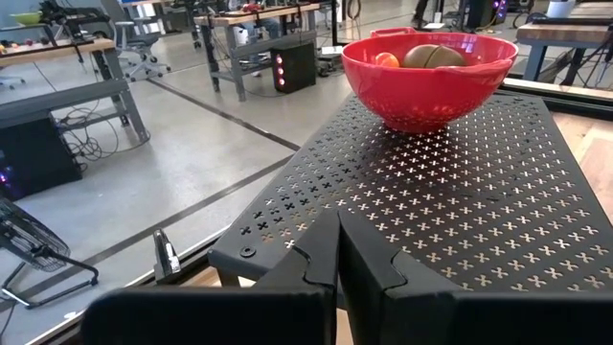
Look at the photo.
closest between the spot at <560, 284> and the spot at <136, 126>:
The spot at <560, 284>
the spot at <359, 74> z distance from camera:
0.26 m
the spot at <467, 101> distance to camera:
0.24 m
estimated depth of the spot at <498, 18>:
5.18 m
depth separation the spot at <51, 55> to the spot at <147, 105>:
1.40 m
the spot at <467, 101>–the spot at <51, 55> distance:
2.78 m
